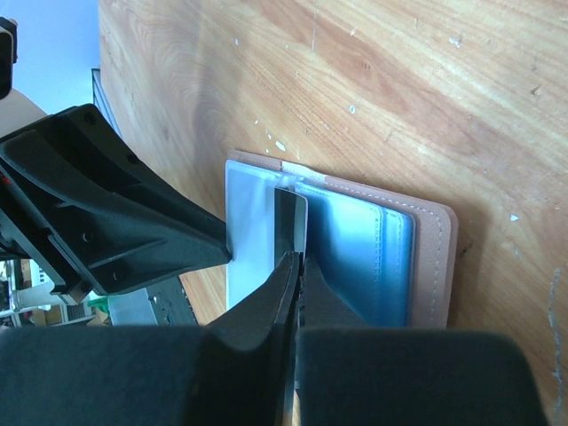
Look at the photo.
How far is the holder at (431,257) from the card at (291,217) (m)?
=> Roughly 0.073 metres.
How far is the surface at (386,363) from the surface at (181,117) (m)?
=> Roughly 0.304 metres.
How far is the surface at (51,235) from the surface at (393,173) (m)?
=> Roughly 0.191 metres.
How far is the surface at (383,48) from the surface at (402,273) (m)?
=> Roughly 0.073 metres.
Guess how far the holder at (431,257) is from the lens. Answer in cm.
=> Roughly 11.0 centimetres.
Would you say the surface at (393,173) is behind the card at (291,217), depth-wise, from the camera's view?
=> No.
